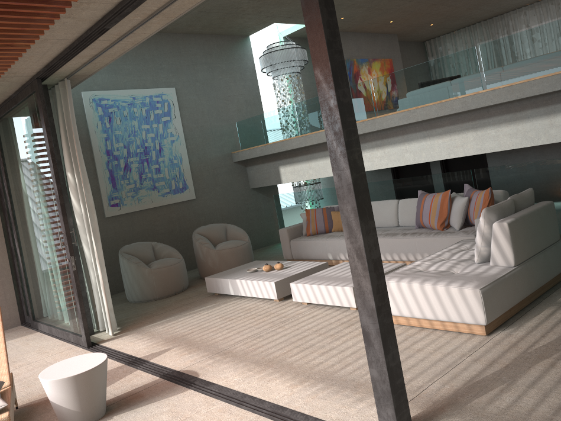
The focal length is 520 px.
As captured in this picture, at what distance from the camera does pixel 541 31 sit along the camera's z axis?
19.1 feet

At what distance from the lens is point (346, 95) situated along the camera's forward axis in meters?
2.70

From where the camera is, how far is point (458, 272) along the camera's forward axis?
4455 millimetres

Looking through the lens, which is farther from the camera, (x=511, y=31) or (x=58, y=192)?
(x=511, y=31)

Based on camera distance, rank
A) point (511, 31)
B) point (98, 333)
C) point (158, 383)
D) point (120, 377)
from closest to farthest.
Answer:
point (158, 383)
point (120, 377)
point (98, 333)
point (511, 31)

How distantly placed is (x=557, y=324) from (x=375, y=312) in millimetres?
1974

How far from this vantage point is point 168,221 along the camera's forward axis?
30.0 ft

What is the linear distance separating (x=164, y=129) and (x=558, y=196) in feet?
20.5

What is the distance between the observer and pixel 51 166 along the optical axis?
5.50 meters

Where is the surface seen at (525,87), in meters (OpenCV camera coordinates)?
(2.78, -1.39, 5.87)

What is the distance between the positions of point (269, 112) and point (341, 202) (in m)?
6.88

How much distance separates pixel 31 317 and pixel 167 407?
4.10 meters

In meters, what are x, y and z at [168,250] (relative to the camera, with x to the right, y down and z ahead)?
(-1.71, 0.61, 7.98)

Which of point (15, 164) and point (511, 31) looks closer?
point (15, 164)

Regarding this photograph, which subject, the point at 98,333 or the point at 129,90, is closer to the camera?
the point at 98,333

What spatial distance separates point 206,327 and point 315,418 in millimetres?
2571

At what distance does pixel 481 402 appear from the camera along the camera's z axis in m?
3.04

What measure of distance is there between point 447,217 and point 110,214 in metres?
5.19

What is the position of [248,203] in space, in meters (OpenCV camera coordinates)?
(-0.63, -0.14, 10.33)

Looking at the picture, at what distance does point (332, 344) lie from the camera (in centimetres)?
440

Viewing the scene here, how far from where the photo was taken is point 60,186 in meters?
5.51

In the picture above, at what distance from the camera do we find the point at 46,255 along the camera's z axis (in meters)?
6.21

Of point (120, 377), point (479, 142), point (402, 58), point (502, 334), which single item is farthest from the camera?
point (402, 58)
